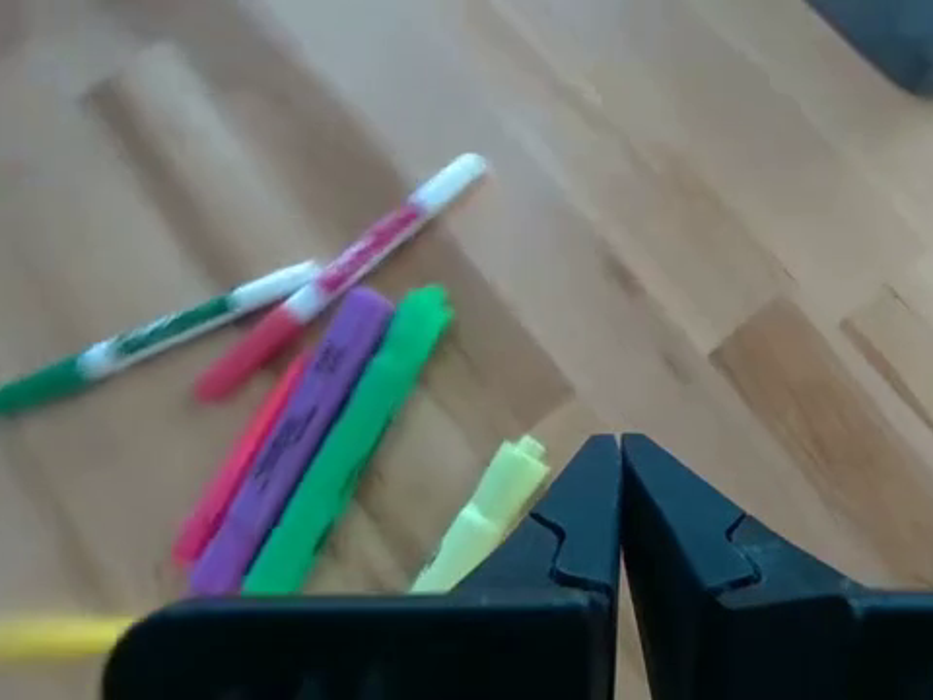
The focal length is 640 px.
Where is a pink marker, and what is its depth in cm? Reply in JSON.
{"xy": [393, 230], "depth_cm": 23.8}
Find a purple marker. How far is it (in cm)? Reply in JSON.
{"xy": [360, 323], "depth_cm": 22.4}
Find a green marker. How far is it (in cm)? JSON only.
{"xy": [127, 349], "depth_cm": 23.6}
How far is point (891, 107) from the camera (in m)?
0.24
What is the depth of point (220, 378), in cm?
23.4
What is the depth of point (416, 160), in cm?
24.9
